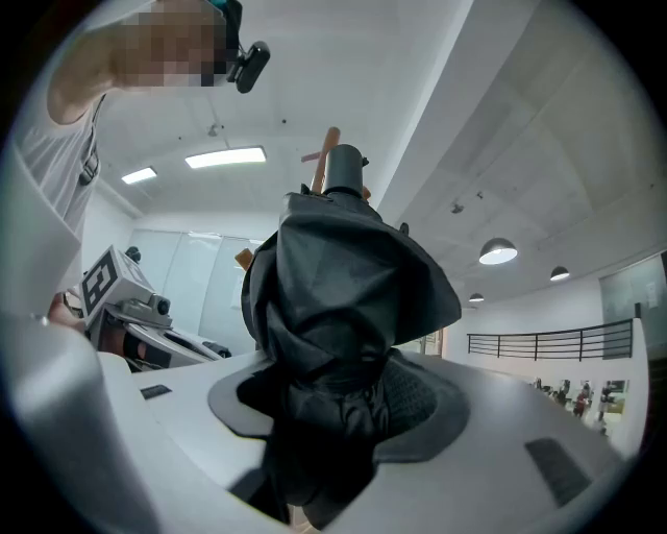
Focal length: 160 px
Q1. Distance of point (255, 267) from the lens?
A1. roughly 3 inches

Q2. Find the depth of point (403, 139).
A2. roughly 30 inches

Q3. Range to point (354, 374)?
A3. roughly 3 inches

